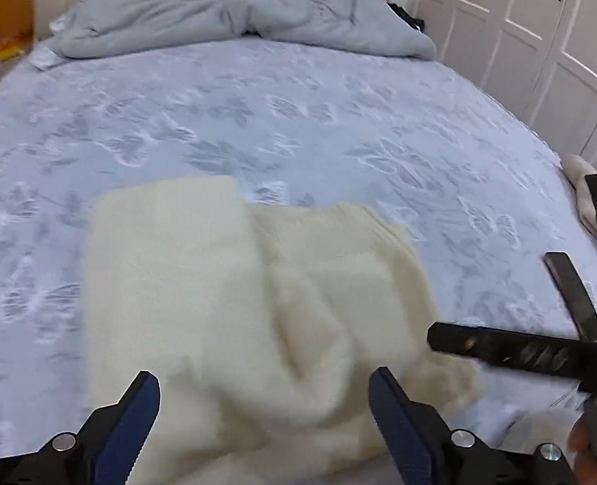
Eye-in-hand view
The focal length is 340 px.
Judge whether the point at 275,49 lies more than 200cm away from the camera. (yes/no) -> No
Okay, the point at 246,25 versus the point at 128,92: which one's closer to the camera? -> The point at 128,92
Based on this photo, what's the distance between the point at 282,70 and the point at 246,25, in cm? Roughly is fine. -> 36cm
